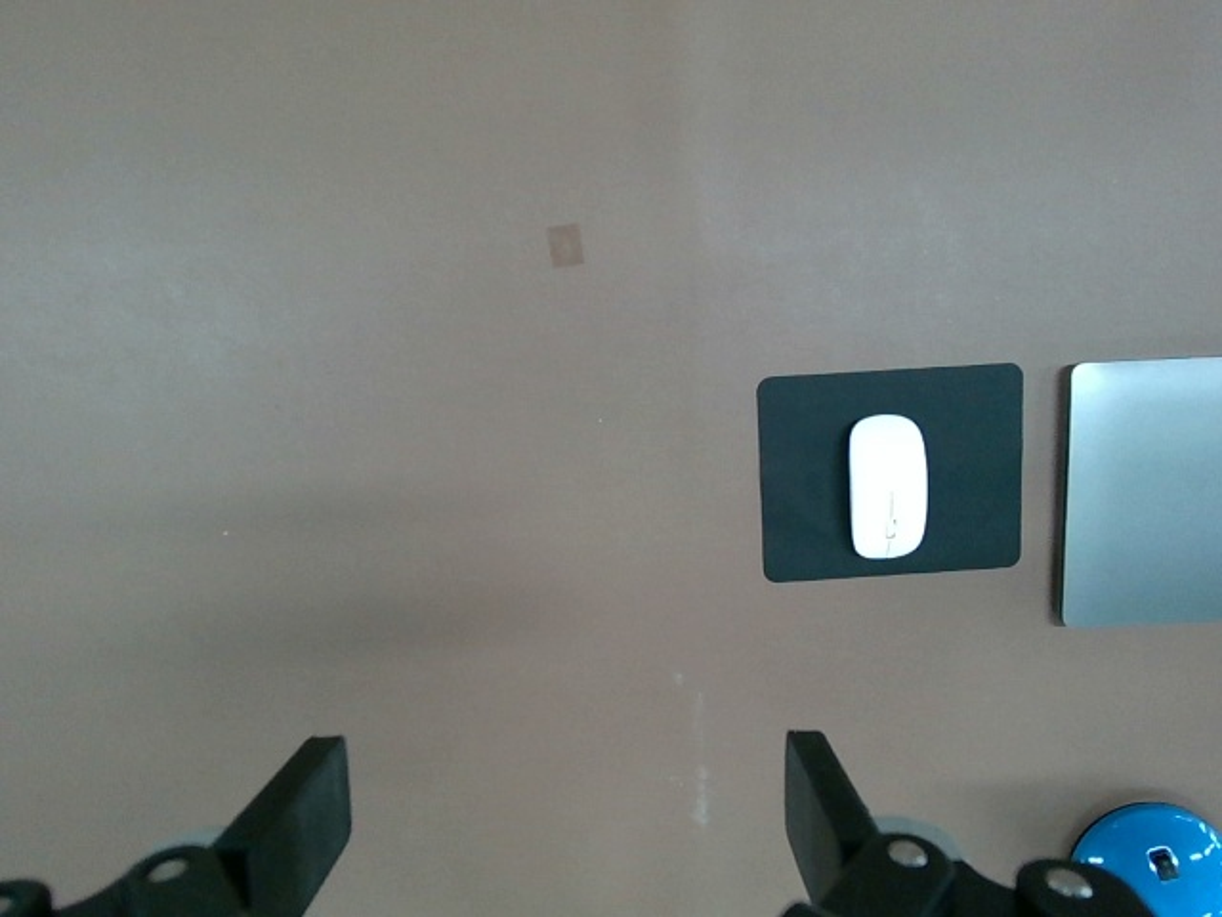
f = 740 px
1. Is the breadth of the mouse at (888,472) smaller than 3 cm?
nope
